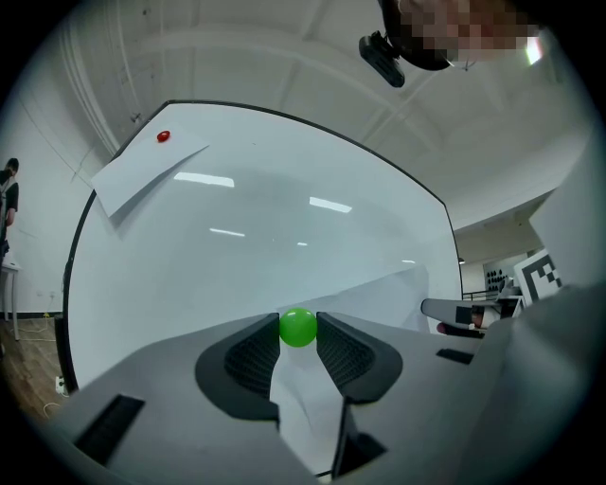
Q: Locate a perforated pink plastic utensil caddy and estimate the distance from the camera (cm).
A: The camera can't see the perforated pink plastic utensil caddy from here.
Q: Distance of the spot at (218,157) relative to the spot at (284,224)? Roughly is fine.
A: I get 17 centimetres.
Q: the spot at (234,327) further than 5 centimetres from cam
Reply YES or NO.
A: YES
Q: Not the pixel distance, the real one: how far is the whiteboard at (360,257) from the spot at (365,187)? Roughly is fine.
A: It's about 18 centimetres.
